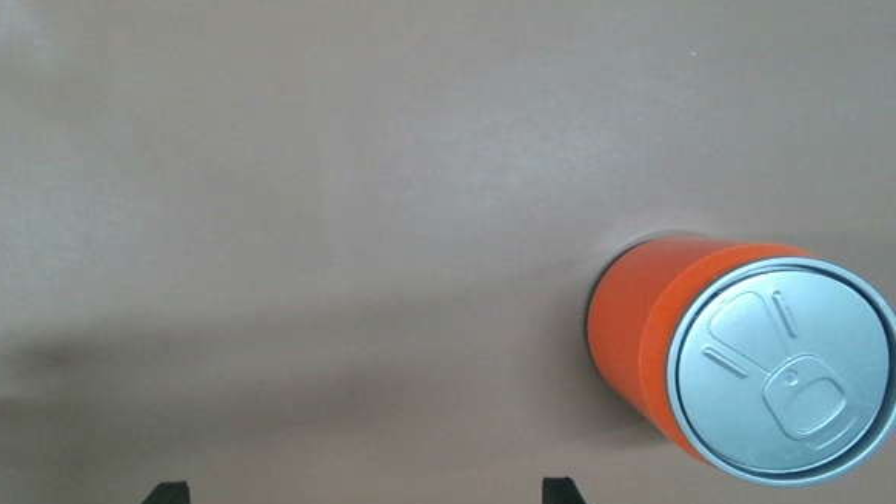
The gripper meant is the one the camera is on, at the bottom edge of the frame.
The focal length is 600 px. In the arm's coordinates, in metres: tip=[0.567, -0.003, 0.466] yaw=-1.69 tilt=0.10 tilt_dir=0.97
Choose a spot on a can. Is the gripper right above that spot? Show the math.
Can: pixel (750, 349)
Where the gripper would land: (430, 294)
Error right in the picture: about 0.234 m
Error up in the picture: about -0.018 m
Picture right, in the arm's axes = (cos(yaw), sin(yaw)) = (cos(-1.69), sin(-1.69)) = (-0.119, -0.993)
Picture up, in the arm's axes = (-sin(yaw), cos(yaw)) = (0.993, -0.119)
Move = error right * picture right + error up * picture up = 0.234 * (-0.119, -0.993) + (-0.018) * (0.993, -0.119) = (-0.046, -0.230) m
Target = tip + move = (0.567, -0.003) + (-0.046, -0.230) = (0.521, -0.233) m
Length of the move = sqrt((-0.046)^2 + (-0.230)^2) = 0.235 m
Lined up (within 0.02 m)? 0.235 >= 0.02, so no
